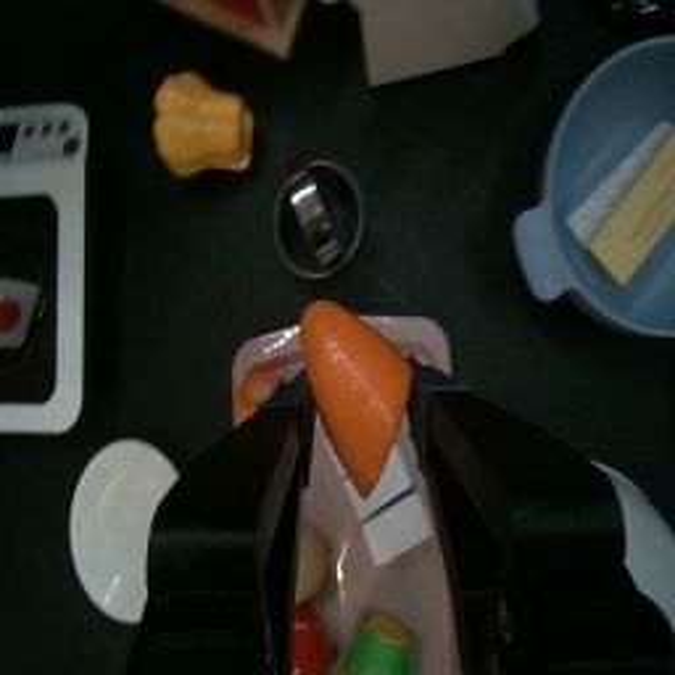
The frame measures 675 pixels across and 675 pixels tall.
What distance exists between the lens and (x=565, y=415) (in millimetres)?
267

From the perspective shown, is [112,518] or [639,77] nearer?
[639,77]

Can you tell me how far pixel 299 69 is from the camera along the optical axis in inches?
12.06

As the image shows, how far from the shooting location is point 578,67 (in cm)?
27.6

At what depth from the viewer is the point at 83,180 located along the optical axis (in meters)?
0.292

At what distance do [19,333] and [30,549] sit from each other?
12.9cm

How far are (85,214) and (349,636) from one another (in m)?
0.287

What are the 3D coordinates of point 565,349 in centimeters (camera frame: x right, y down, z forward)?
(14.8, 0.7, 27.0)

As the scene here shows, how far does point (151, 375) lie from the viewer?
1.022ft

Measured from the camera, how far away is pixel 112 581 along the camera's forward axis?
30.6 centimetres

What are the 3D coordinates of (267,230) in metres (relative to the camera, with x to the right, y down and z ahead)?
(-0.053, -0.057, 0.303)

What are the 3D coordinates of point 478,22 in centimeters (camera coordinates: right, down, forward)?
(8.4, -14.2, 24.8)

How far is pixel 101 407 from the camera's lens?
31.6cm

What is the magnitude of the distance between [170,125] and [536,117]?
9.74 inches

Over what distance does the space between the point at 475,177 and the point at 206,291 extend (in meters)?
0.202

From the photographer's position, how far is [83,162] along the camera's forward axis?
292 millimetres

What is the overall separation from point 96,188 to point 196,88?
0.104 meters

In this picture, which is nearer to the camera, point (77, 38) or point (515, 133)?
point (515, 133)

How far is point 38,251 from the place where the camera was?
11.96 inches

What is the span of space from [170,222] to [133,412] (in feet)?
0.367

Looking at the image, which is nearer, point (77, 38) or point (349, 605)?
point (349, 605)
